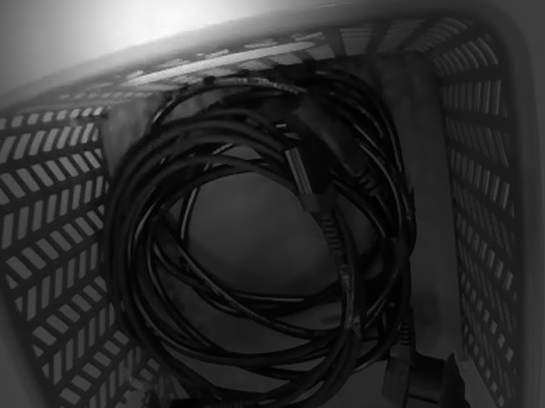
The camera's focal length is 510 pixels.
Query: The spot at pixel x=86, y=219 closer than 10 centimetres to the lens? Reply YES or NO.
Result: NO
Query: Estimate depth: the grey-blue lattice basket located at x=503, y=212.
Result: 18.1 centimetres
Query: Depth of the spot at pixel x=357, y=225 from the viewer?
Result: 29.5 centimetres
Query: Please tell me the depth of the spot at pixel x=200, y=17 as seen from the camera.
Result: 28.1 centimetres
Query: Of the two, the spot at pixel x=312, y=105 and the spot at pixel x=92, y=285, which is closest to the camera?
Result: the spot at pixel x=312, y=105
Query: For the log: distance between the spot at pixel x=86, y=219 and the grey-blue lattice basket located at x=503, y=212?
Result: 21.6 centimetres
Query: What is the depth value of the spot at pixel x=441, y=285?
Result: 29.7 centimetres
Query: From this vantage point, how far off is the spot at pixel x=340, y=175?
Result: 25.3 centimetres
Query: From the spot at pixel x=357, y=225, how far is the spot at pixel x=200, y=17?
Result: 15.2 centimetres
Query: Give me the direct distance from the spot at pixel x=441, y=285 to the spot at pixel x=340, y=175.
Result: 10.4 centimetres
